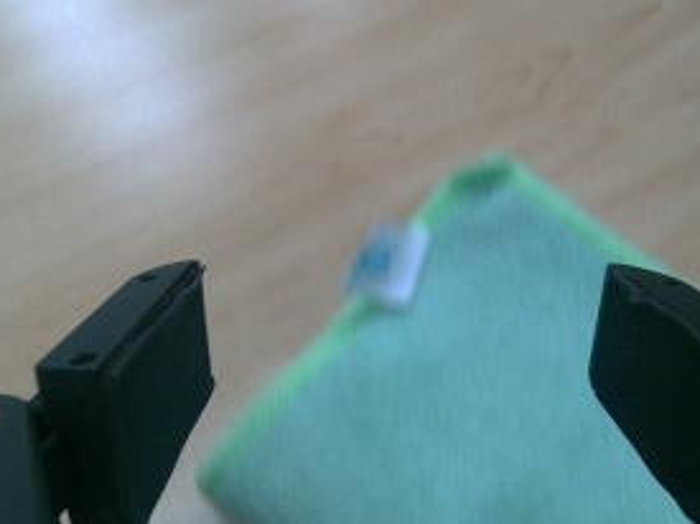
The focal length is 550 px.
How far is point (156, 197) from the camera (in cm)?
18.7
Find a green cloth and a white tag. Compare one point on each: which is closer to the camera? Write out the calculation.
Green cloth: at (490, 446), depth: about 14.8 cm
White tag: at (390, 263), depth: about 17.8 cm
Compare the depths: 14.8 < 17.8
Closer to the camera: green cloth
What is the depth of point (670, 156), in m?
0.21
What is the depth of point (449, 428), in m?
0.15
